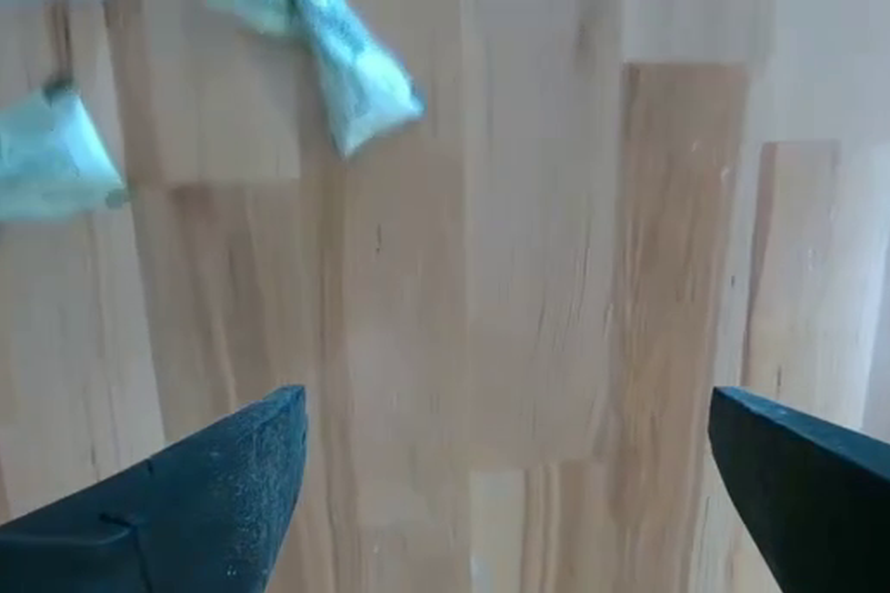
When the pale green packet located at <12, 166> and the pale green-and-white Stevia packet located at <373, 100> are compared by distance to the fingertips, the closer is the pale green-and-white Stevia packet.
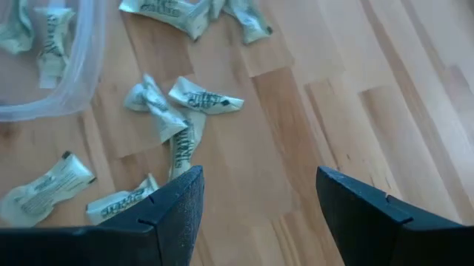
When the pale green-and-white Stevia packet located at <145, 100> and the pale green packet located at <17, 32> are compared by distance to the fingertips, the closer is the pale green-and-white Stevia packet.
